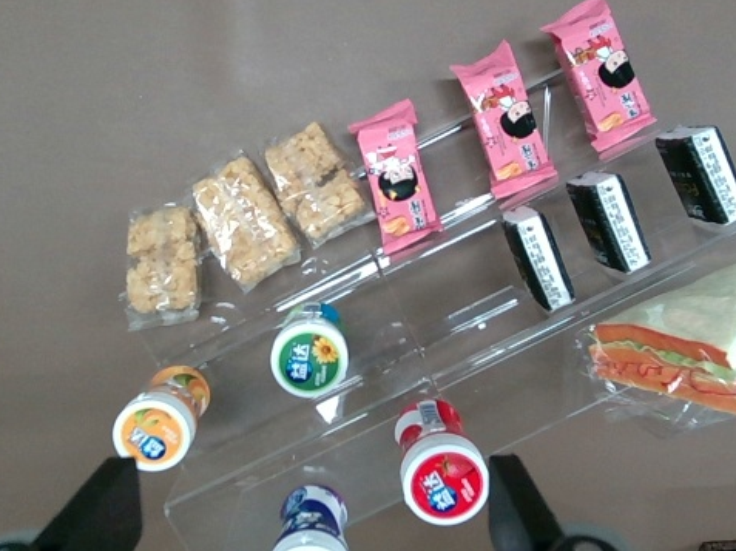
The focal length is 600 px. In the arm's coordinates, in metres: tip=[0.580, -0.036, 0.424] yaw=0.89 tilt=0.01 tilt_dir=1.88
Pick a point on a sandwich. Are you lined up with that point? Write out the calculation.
Sandwich: at (705, 341)
Spot straight below the gripper: (346, 260)
Error right in the image ~ 0.221 m
Error up in the image ~ -0.026 m
Image right, in the arm's axes = (cos(yaw), sin(yaw)) = (cos(0.89), sin(0.89)) = (0.629, 0.777)
Image up, in the arm's axes = (-sin(yaw), cos(yaw)) = (-0.777, 0.629)
Move = error right * image right + error up * image up = 0.221 * (0.629, 0.777) + (-0.026) * (-0.777, 0.629) = (0.159, 0.155) m
Target = tip + move = (0.580, -0.036) + (0.159, 0.155) = (0.739, 0.119) m
Distance to move = sqrt(0.159**2 + 0.155**2) = 0.222 m
Lined up (within 0.02 m)? 0.222 >= 0.02, so no
